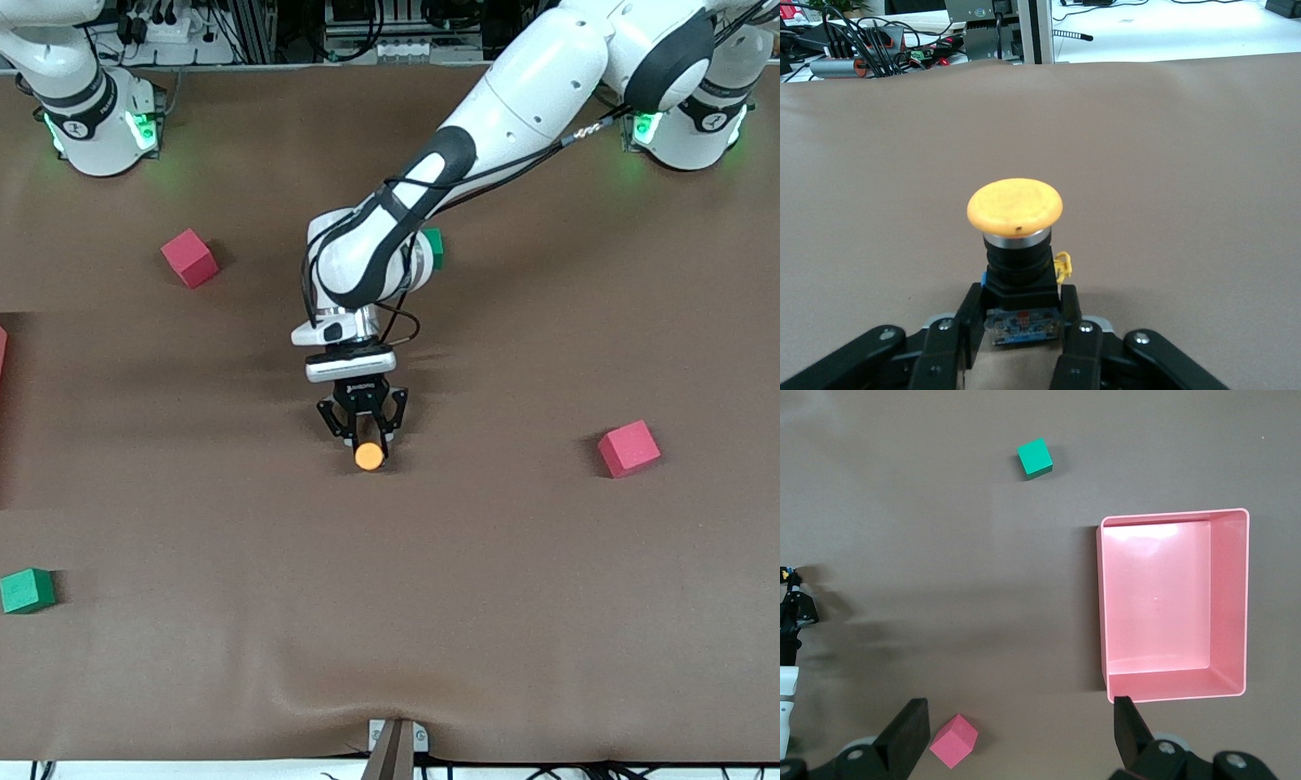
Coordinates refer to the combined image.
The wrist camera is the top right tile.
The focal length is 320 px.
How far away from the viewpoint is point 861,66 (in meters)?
0.557

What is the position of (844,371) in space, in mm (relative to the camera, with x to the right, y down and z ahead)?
(-59, 51, 92)

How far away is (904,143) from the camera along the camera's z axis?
13.08 inches

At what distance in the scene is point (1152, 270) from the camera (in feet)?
0.602

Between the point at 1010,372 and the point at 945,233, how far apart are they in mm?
109

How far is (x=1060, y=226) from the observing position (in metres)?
0.217

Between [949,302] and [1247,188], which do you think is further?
[1247,188]

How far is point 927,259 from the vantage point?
0.206m

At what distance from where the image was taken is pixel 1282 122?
295 millimetres

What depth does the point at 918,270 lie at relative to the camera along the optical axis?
199 millimetres

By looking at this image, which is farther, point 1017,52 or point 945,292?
point 1017,52

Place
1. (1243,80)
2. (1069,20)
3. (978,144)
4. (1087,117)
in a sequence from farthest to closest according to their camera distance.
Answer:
(1069,20), (1243,80), (1087,117), (978,144)

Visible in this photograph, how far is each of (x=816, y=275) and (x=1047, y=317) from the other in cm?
16.2

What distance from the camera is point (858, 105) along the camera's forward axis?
431mm

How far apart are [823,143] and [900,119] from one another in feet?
0.282

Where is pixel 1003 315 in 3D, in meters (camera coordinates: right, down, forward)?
(-0.018, 0.053, 0.142)

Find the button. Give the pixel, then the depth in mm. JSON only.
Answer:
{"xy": [1014, 209], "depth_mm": 120}

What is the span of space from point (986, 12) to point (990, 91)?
0.196 m
